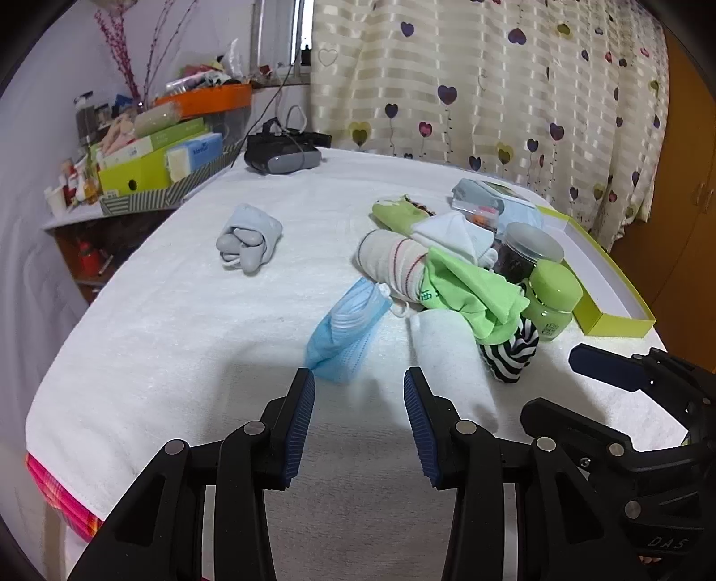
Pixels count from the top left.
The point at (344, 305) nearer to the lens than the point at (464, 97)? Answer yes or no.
yes
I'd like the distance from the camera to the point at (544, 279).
186 millimetres
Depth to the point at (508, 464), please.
62 millimetres
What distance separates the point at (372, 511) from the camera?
116 millimetres
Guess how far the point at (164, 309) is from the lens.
204 millimetres
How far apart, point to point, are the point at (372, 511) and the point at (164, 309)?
228 millimetres
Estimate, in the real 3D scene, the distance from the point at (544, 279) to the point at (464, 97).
717 millimetres
